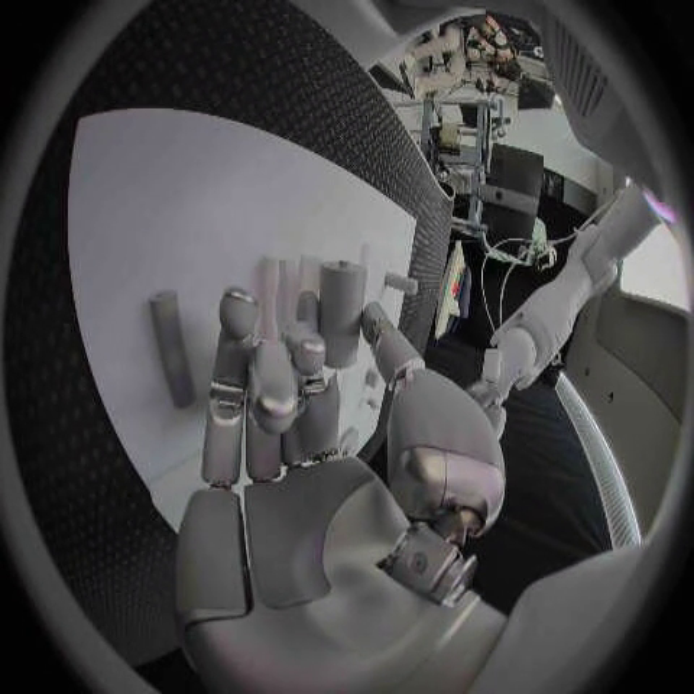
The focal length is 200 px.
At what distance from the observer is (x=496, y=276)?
67.26 inches

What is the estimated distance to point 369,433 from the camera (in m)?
0.415

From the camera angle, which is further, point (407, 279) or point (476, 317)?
point (476, 317)

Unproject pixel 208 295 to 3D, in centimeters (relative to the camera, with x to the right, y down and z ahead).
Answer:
(-7.5, -2.3, 9.4)

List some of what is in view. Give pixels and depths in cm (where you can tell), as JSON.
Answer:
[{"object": "board", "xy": [159, 219]}, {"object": "upright grey peg", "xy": [340, 310], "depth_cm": 12.9}]

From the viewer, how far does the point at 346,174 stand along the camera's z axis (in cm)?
14.4

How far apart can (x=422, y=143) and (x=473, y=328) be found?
1768 millimetres

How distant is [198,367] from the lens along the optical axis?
3.92 inches

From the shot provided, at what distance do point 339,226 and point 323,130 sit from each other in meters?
0.067

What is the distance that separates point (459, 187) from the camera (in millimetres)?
1271

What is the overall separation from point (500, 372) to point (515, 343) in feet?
0.164

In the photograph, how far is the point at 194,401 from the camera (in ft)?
0.332

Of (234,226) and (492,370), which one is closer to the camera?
(234,226)

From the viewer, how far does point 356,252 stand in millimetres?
186

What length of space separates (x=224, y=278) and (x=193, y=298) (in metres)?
0.021

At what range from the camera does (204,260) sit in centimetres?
8.6

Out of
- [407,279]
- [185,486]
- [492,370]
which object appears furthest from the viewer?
[492,370]

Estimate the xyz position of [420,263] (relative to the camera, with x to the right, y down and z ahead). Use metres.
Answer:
(0.162, -0.136, 0.367)
